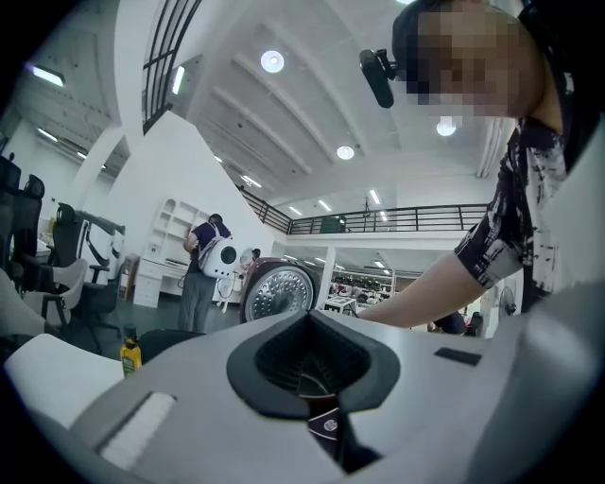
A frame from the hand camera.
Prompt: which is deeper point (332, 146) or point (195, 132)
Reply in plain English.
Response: Probably point (332, 146).

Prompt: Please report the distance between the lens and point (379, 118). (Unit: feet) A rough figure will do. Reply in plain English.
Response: Its depth is about 11 feet.

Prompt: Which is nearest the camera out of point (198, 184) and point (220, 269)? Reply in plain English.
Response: point (220, 269)

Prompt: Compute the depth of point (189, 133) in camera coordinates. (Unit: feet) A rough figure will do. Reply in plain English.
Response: I'd estimate 7 feet.

